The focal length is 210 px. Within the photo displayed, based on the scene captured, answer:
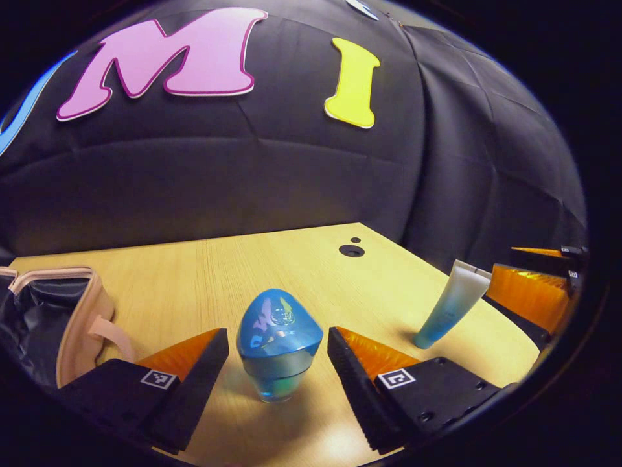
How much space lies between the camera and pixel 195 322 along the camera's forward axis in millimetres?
212

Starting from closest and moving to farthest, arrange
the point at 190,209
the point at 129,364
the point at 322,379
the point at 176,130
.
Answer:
the point at 129,364 < the point at 322,379 < the point at 176,130 < the point at 190,209

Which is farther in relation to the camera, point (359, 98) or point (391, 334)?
point (359, 98)

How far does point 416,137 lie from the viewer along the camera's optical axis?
545 millimetres

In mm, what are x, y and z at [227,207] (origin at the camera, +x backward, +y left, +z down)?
(-372, 158, -58)

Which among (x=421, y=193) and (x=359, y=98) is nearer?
(x=359, y=98)

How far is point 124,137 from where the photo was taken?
202mm

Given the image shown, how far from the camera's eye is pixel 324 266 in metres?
0.39

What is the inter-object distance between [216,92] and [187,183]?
0.634 ft

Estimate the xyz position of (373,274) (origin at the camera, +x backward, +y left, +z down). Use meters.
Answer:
(-0.392, -0.126, 0.091)

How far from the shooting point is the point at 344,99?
14.47 inches

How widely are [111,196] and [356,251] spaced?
1.688 ft

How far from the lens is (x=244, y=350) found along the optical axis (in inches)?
3.37

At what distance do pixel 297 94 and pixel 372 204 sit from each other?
0.38m

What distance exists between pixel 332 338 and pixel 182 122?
38.6cm

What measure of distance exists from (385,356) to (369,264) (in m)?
0.34

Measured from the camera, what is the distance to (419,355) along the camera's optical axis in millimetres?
208

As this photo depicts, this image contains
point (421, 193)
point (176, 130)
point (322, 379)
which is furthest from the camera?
point (421, 193)

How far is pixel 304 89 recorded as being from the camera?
31.8 centimetres

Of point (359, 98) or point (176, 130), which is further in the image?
point (359, 98)

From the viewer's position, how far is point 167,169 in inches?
11.13

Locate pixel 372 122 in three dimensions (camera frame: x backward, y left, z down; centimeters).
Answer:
(-44.1, -16.9, -31.3)

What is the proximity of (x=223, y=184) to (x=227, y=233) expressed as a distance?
0.391 feet
